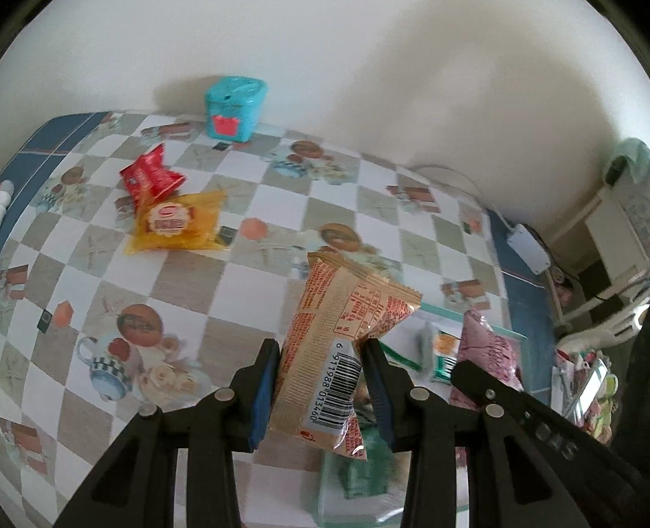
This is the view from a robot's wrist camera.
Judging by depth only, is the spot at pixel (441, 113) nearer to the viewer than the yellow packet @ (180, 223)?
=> No
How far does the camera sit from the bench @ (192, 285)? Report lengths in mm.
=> Around 232mm
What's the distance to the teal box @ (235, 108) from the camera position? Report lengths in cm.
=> Around 30cm
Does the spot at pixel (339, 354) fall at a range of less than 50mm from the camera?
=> No
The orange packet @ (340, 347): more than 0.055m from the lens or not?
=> Yes
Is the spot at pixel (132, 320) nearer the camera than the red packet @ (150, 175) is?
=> Yes
